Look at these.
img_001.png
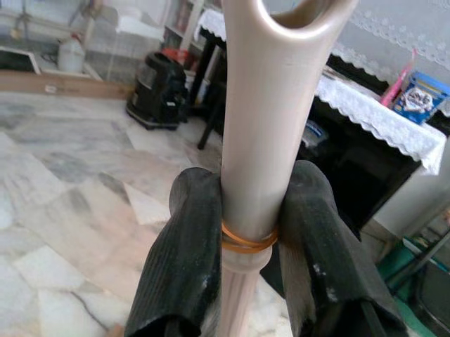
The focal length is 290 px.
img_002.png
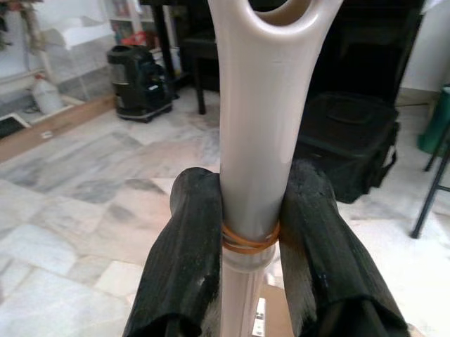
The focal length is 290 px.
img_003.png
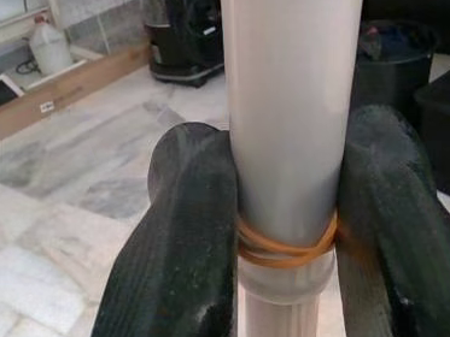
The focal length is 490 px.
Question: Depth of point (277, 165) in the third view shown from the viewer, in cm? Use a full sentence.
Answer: From the lens, point (277, 165) in the third view shown is about 8.2 centimetres away.

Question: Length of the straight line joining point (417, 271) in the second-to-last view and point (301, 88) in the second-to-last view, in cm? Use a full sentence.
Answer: Measured point to point, point (417, 271) in the second-to-last view and point (301, 88) in the second-to-last view are 102.7 centimetres apart.

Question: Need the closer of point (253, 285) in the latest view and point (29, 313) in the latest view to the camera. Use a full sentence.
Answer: Between point (253, 285) in the latest view and point (29, 313) in the latest view, the one closer to the camera is point (253, 285) in the latest view.

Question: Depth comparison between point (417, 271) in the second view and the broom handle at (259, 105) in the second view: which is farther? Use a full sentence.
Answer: From the camera's viewpoint, the farther of point (417, 271) in the second view and the broom handle at (259, 105) in the second view is point (417, 271) in the second view.

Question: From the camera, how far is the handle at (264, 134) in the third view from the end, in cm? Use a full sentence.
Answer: The range from the camera to the handle at (264, 134) in the third view from the end is 7.4 centimetres.

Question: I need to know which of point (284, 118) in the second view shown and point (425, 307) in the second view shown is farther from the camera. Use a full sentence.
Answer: Between point (284, 118) in the second view shown and point (425, 307) in the second view shown, the one lying at greater depth is point (425, 307) in the second view shown.

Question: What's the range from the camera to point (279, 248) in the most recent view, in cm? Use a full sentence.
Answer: The camera is separated from point (279, 248) in the most recent view by 9.1 centimetres.

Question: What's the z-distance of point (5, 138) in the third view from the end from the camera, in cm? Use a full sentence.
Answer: Relative to the camera, point (5, 138) in the third view from the end sits at a depth of 117.8 centimetres.

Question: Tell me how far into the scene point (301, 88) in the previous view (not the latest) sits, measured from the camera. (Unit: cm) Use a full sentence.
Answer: From where the picture was taken, point (301, 88) in the previous view (not the latest) is about 7.0 centimetres away.

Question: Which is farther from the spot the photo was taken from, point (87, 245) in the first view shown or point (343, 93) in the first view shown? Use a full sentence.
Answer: Ranking point (87, 245) in the first view shown and point (343, 93) in the first view shown by depth, the farther comes out as point (343, 93) in the first view shown.

